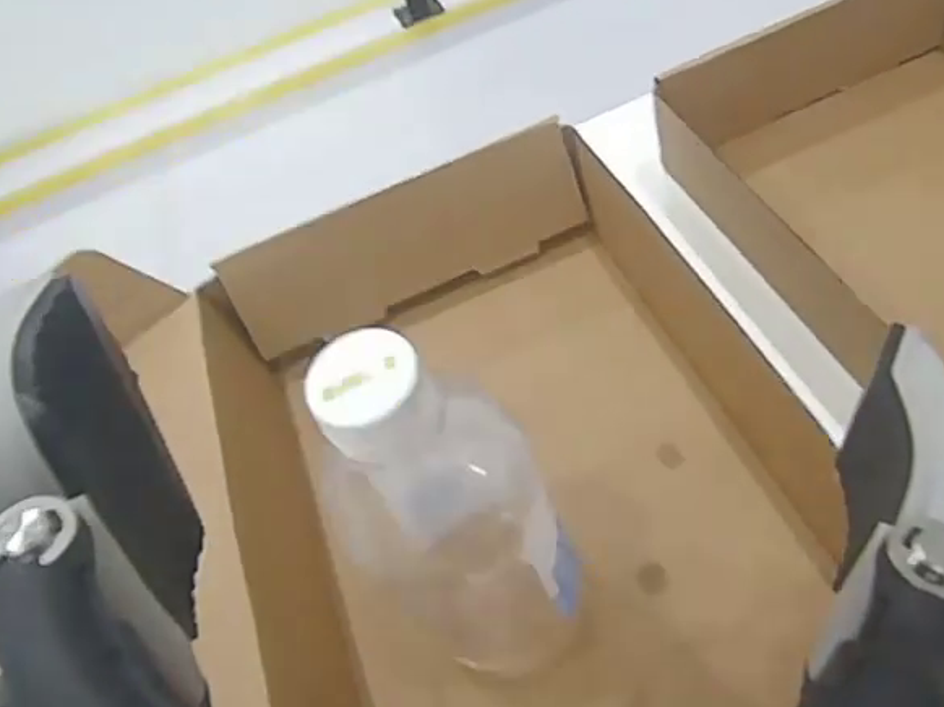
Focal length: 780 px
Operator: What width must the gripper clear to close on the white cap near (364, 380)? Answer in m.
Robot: roughly 0.030 m
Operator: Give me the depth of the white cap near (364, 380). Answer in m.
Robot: 0.192 m, roughly.
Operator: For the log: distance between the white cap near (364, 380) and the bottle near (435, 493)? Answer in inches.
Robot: 1.6 in or so.
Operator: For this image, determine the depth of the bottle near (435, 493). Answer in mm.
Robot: About 211 mm from the camera.
